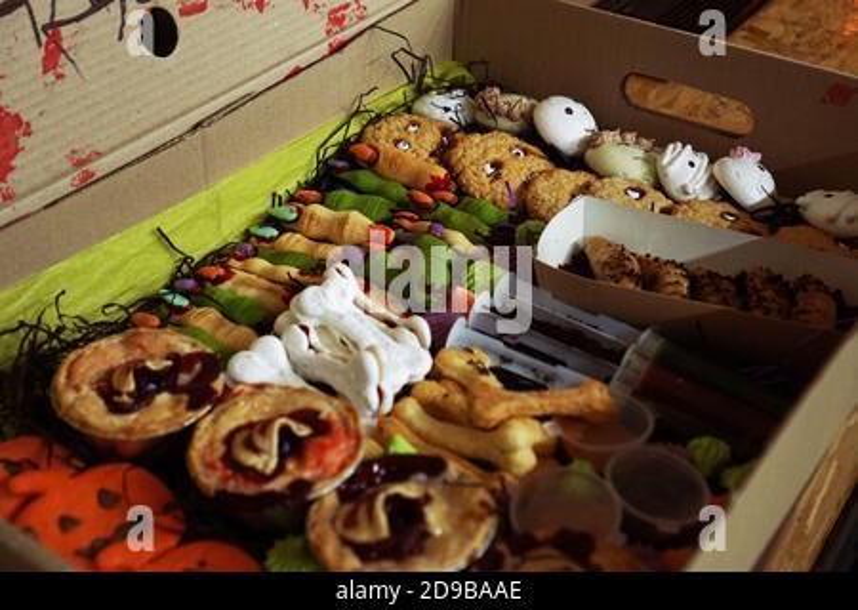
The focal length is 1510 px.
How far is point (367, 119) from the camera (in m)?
0.925
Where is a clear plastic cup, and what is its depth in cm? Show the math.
Position in the image: (565, 504)
Edge pixels: (511, 498), (622, 511)
Size in pixels = √((622 - 511)² + (511 - 498)²) = 112 px
Actual size ≈ 4.9 cm
Depth = focal length · actual size / size in pixels = 1510 · 4.9 / 112 = 66.1 cm
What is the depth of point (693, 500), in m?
0.665
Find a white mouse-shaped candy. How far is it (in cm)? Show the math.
Position in the image: (746, 178)
Edge pixels: (725, 157), (771, 204)
Size in pixels = √((771 - 725)² + (204 - 157)²) = 66 px
Actual size ≈ 3.8 cm
Depth = focal length · actual size / size in pixels = 1510 · 3.8 / 66 = 86.9 cm
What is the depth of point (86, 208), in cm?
76.6
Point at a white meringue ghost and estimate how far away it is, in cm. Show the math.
Position in the image: (687, 174)
Edge pixels: (664, 151), (712, 199)
Size in pixels = √((712 - 664)² + (199 - 151)²) = 68 px
Actual size ≈ 3.9 cm
Depth = focal length · actual size / size in pixels = 1510 · 3.9 / 68 = 86.6 cm
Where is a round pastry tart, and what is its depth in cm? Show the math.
Position in the image: (403, 519)
Edge pixels: (307, 527), (496, 509)
Size in pixels = √((496 - 307)² + (527 - 509)²) = 190 px
Actual size ≈ 7.9 cm
Depth = focal length · actual size / size in pixels = 1510 · 7.9 / 190 = 62.8 cm
